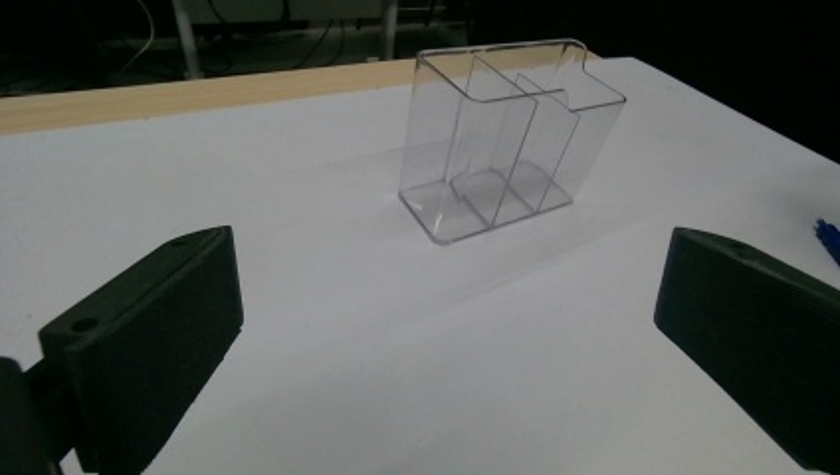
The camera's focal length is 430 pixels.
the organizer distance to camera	0.23 meters
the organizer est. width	0.13 meters
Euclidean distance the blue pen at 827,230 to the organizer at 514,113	0.30 meters
